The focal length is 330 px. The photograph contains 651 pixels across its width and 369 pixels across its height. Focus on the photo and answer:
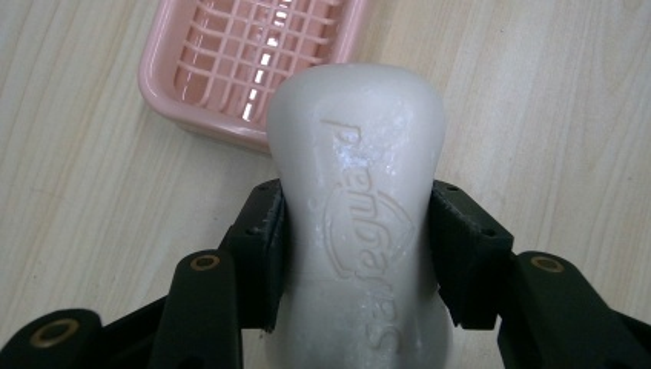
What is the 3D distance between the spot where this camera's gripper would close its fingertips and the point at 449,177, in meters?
0.073

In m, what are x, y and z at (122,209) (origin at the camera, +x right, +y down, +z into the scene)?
(-0.103, 0.013, 0.167)

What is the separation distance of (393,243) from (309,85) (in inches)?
1.58

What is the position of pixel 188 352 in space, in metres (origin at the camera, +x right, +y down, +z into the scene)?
(-0.019, 0.024, 0.047)

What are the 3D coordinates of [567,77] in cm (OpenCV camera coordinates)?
(12.2, -5.4, 16.6)

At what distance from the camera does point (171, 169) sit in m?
0.168

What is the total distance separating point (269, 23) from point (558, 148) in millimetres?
153

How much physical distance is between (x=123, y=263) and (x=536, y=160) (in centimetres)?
21.2

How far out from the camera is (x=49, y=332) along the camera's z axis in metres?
0.053

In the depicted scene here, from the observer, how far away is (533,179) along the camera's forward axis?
0.536 ft

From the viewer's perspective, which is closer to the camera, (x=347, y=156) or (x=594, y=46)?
(x=347, y=156)

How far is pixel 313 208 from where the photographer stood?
7.3 cm

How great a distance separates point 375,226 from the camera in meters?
0.072

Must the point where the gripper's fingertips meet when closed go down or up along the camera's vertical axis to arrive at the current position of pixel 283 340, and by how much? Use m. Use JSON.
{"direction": "down", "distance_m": 0.028}

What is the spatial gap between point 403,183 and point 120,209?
0.502 ft

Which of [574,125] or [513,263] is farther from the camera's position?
[574,125]

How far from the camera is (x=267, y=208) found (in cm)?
7.8

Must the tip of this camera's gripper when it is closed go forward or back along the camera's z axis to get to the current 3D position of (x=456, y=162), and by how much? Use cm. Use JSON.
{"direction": "forward", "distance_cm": 5.1}

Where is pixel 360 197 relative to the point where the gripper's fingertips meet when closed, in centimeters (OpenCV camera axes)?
(-0.2, -0.5, -4.1)

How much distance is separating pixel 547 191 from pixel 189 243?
0.179 metres

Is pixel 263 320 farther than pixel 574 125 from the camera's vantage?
No

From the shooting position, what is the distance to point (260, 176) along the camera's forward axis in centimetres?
16.7

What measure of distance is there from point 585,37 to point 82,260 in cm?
27.8

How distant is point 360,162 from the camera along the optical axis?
0.239ft

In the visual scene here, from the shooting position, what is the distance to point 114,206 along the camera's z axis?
0.168 m
